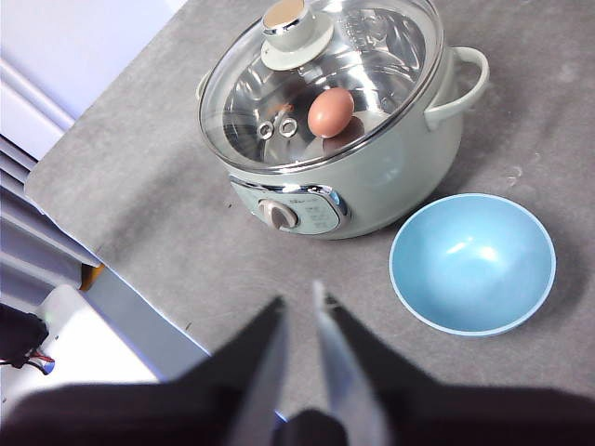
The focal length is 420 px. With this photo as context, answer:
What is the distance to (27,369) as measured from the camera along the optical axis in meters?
0.524

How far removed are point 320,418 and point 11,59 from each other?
1.407 meters

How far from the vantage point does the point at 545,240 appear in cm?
31.0

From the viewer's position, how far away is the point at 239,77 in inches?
17.43

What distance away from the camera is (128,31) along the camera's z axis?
1.354 metres

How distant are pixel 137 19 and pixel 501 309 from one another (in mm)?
1418

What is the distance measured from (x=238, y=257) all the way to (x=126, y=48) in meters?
1.200

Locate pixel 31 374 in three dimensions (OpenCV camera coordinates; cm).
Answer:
(-34.0, 19.1, 52.0)

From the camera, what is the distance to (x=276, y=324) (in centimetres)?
10.4

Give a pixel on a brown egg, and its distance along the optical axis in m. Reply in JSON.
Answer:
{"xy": [332, 111], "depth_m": 0.425}

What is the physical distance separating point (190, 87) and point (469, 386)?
738 mm

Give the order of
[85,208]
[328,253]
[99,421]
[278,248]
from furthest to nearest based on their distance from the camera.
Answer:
[85,208], [278,248], [328,253], [99,421]

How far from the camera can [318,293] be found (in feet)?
1.387

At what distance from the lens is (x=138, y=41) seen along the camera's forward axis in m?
1.385

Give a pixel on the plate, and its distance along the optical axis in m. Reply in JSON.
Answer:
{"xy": [473, 263], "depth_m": 0.366}

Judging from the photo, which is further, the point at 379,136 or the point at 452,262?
the point at 452,262

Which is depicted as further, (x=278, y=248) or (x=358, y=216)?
(x=278, y=248)

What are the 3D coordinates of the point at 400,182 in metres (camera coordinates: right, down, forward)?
(0.082, -0.034, 0.361)

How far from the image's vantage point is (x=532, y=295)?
308mm
